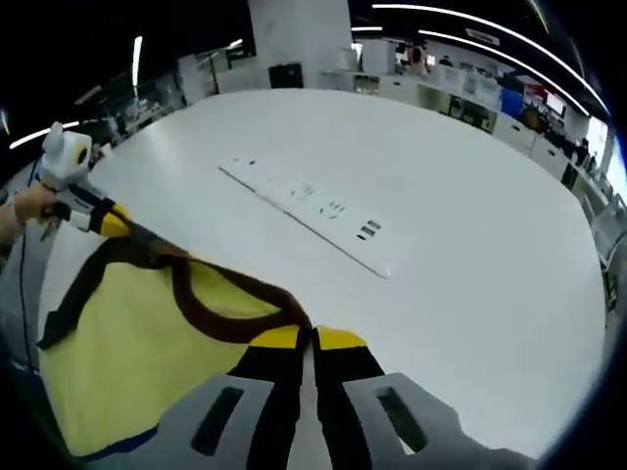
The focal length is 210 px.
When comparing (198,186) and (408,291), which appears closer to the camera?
(408,291)

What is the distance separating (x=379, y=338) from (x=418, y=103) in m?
2.173

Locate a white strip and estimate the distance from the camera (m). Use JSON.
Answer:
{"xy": [313, 215], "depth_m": 0.200}

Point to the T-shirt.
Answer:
[127,362]

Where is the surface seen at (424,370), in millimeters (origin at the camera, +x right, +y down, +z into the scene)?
(74, 86, 96)

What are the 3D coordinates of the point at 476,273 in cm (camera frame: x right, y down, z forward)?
(14.5, 3.3, 13.5)

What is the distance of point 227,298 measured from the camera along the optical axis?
5.69 inches

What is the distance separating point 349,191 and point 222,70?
7485 mm

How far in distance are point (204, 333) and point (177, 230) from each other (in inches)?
5.34

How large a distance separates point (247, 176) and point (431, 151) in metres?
0.296

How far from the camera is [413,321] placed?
0.397 feet

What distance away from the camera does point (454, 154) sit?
27.9cm

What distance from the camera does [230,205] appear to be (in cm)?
22.6

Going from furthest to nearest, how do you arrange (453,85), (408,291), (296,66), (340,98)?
1. (296,66)
2. (453,85)
3. (340,98)
4. (408,291)

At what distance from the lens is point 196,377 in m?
0.102

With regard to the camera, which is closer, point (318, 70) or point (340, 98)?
point (340, 98)

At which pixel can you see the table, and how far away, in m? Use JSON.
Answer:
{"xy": [460, 284], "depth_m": 0.132}

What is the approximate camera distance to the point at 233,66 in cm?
464.3

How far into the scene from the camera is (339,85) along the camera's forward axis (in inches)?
85.77

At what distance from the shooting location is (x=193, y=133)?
0.508 metres
